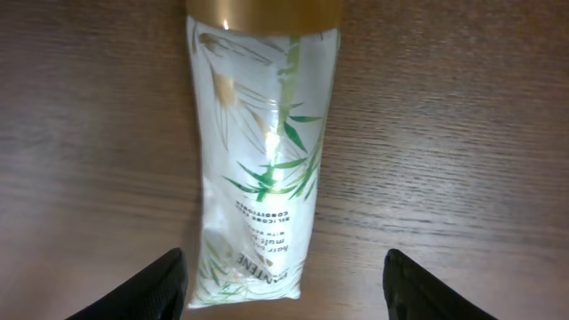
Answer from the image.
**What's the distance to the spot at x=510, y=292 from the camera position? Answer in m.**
Estimated at 0.193 m.

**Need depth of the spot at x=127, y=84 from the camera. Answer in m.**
Depth: 0.136 m.

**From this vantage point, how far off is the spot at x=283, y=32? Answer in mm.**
Roughly 102 mm.

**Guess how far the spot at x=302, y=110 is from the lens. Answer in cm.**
Somewhere near 11.5 cm.

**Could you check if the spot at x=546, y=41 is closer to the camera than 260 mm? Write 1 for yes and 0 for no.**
1

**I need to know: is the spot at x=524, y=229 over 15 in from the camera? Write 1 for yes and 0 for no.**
0

